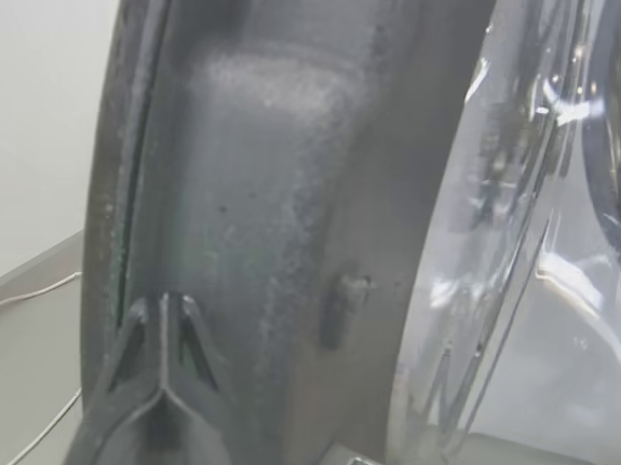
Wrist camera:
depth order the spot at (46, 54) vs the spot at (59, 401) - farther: The spot at (46, 54).
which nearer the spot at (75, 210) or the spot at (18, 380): The spot at (18, 380).
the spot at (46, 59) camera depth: 88.2 centimetres.
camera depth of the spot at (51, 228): 96.9 centimetres.
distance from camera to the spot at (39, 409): 74.1 centimetres.
